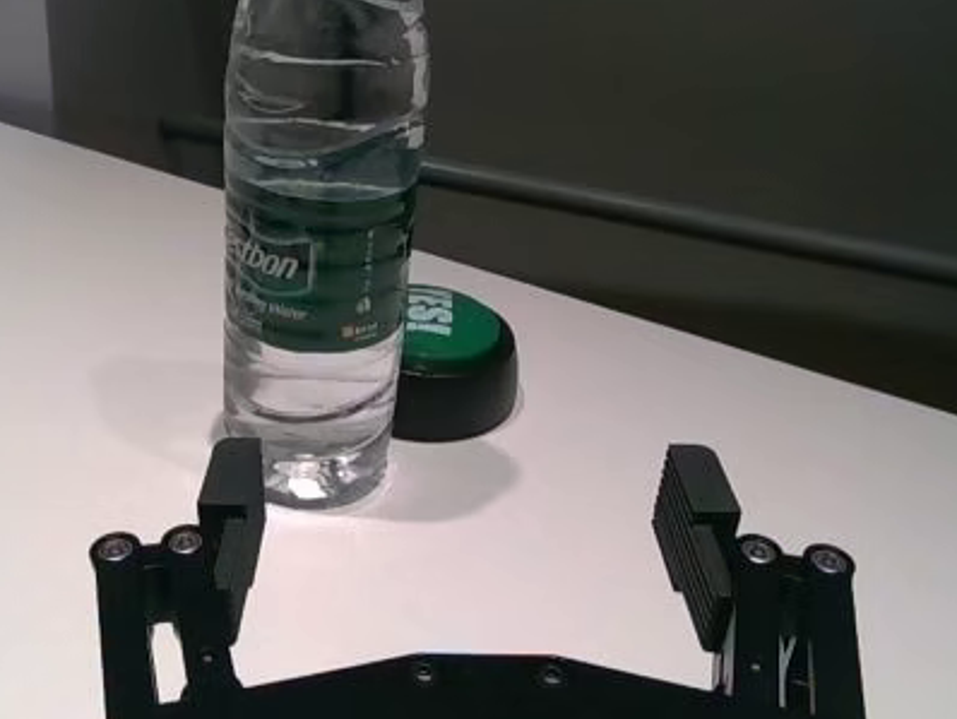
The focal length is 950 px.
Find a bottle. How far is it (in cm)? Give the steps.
Location: (328, 51)
Opposite edges: (226, 143), (421, 145)
Size in the image = sqrt((421 - 226)^2 + (145 - 143)^2) = 195 px
Physical size ≈ 5.9 cm
Depth = focal length * physical size / size in the image = 950 * 5.9 / 195 = 28.7 cm
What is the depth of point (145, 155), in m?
0.800
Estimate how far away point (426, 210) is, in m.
1.017
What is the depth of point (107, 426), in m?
0.373
